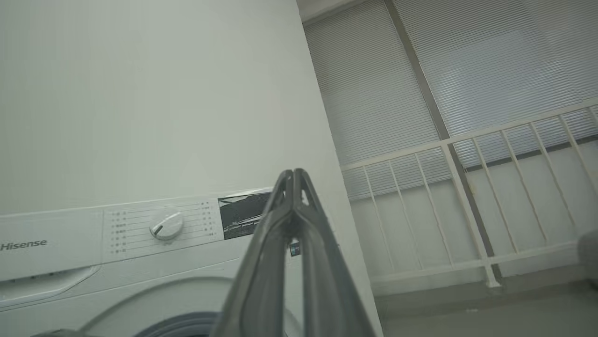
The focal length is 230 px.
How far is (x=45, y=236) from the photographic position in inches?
13.23

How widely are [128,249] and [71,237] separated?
8.5 cm

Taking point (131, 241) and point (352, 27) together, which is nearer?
point (131, 241)

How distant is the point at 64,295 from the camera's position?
32.0 centimetres

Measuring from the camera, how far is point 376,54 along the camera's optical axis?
129.0 cm

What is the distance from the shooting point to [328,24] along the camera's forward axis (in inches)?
53.83

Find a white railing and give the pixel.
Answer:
(467, 186)

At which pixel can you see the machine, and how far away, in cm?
(70,262), 33.7 cm

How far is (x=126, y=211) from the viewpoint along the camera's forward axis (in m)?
0.393

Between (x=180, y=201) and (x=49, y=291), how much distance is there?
22.1 centimetres

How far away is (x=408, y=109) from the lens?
3.891ft

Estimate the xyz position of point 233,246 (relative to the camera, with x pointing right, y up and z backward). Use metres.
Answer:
(-0.123, -0.163, -0.441)

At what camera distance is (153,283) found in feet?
1.230

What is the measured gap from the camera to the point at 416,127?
116.7 cm

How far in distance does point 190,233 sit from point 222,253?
7.0 centimetres

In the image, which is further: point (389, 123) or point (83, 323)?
point (389, 123)

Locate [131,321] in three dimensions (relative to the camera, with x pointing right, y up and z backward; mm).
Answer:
(-266, -255, -353)

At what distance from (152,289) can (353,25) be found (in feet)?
5.009
